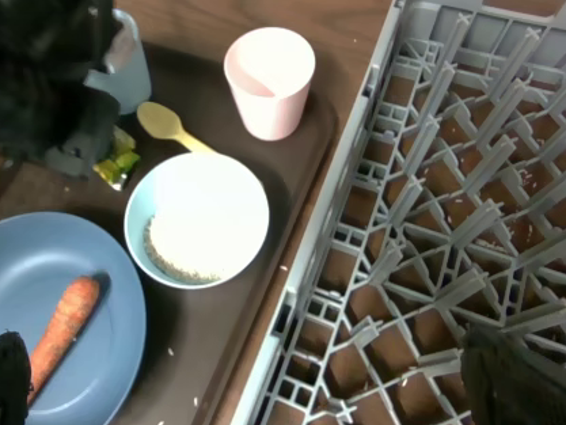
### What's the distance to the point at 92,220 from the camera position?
406 millimeters.

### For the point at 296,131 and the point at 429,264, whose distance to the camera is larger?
The point at 296,131.

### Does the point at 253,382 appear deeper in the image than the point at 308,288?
No.

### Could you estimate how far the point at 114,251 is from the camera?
355 millimeters.

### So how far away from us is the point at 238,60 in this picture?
384 millimeters.

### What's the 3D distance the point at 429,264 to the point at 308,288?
109 millimeters.

